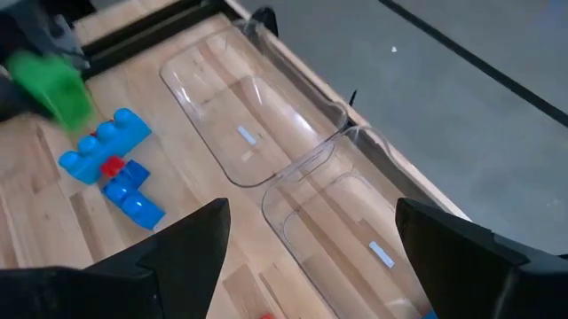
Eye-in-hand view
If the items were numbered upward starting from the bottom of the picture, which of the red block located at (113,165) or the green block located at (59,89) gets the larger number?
The green block
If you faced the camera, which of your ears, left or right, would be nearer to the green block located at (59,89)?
Right
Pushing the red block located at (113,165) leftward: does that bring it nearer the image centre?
No
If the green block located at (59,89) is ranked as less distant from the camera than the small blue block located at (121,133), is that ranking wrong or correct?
Correct
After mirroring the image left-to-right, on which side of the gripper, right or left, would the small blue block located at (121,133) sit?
Right
